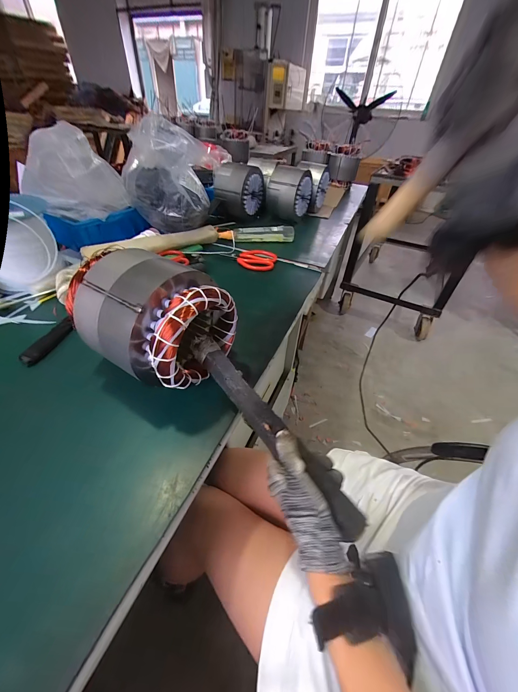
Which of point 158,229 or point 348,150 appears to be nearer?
point 158,229

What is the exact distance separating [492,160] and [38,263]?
0.666 metres

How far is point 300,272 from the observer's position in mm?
650

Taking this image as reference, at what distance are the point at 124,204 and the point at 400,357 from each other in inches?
56.35

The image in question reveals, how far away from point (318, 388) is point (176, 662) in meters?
1.010

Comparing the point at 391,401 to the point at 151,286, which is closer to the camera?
the point at 151,286

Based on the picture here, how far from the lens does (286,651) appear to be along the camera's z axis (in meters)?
0.307

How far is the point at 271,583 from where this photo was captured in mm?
359

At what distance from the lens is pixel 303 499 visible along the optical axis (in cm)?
26.8

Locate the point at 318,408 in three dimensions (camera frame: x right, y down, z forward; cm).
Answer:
(27.8, 29.2, 124.3)

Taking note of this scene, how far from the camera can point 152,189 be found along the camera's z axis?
593mm

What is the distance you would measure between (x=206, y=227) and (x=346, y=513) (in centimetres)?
69.5

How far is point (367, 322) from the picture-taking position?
1.805 meters

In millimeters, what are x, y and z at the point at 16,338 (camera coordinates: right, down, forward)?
(-385, -11, 421)

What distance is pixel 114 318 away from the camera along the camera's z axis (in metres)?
0.301

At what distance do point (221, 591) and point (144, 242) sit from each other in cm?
65.3

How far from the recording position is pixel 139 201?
0.610 m

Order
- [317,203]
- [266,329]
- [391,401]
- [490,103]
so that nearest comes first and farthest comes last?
[490,103] → [266,329] → [317,203] → [391,401]

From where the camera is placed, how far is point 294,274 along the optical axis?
0.640 metres

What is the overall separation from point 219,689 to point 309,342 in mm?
1289

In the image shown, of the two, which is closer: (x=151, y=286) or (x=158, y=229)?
(x=151, y=286)

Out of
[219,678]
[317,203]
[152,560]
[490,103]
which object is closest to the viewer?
[490,103]

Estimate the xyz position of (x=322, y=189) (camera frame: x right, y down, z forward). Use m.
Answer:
(0.239, -0.592, 1.008)
